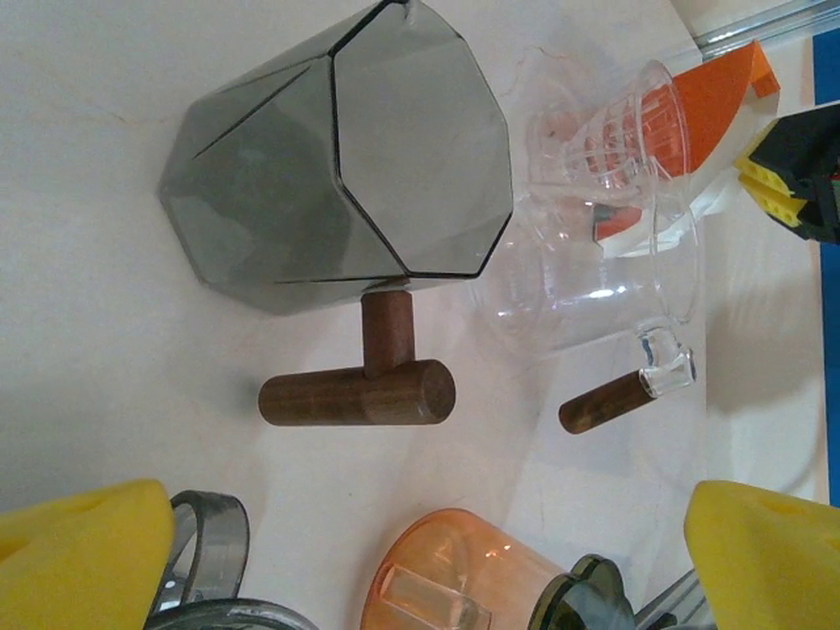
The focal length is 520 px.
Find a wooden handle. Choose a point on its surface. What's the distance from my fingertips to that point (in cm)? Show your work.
Where the fingertips would meet: pixel (429, 506), depth: about 9.4 cm
Wooden handle: pixel (622, 394), depth: about 30.9 cm
Ahead = object depth - fingertip depth = 30.9 - 9.4 = 21.5 cm
Right of the fingertips: about 12.0 cm
Down from the fingertips: about 1.3 cm
Distance = sqrt(ahead^2 + right^2 + down^2) = sqrt(21.5^2 + 12.0^2 + 1.3^2) = 24.7 cm
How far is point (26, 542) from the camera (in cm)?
7.1
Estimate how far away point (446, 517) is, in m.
0.279
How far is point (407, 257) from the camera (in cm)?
14.4
